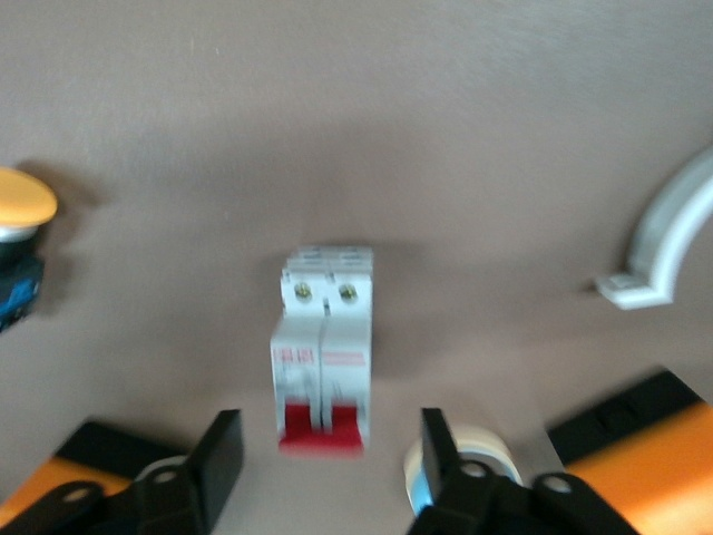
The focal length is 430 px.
How far should the jaws open to grab the breaker (meters)? Answer in JSON.
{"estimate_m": 0.037}
